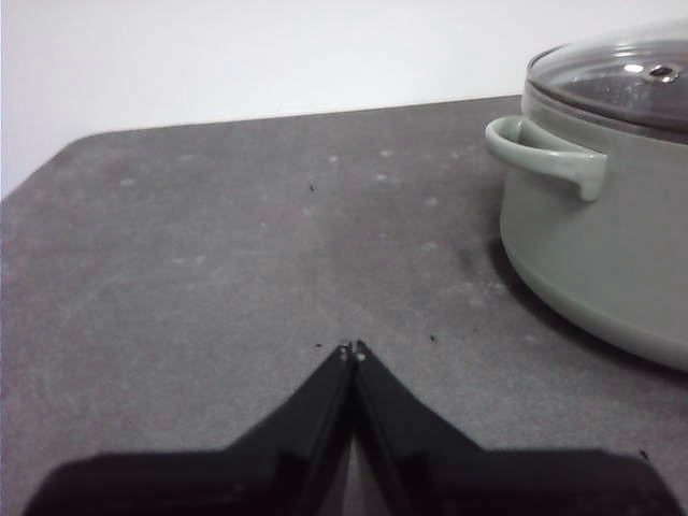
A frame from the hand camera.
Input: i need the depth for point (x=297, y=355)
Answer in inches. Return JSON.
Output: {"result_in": 11.9}
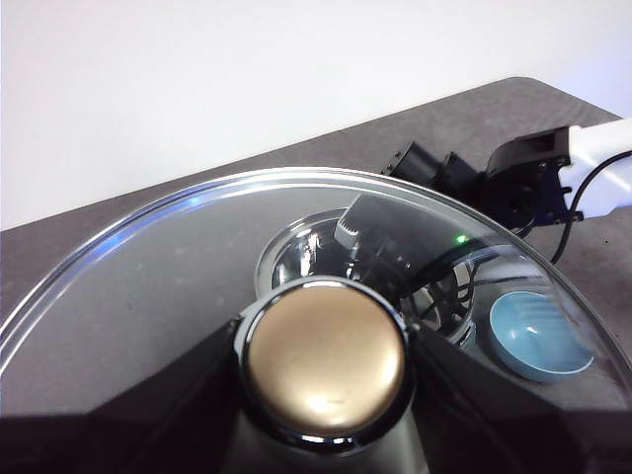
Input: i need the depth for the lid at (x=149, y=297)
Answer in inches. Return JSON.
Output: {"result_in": 7.1}
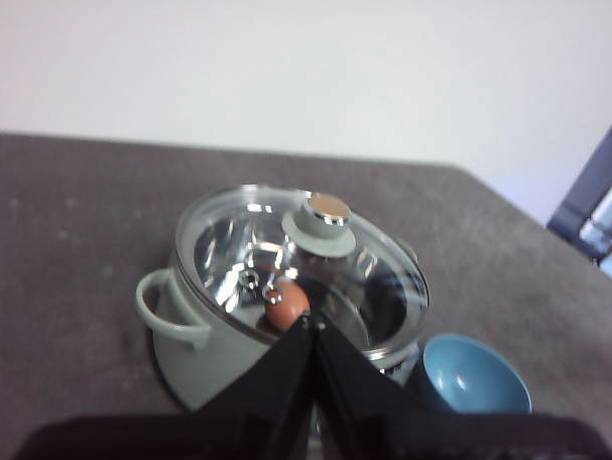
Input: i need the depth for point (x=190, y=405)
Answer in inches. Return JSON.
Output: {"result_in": 15.0}
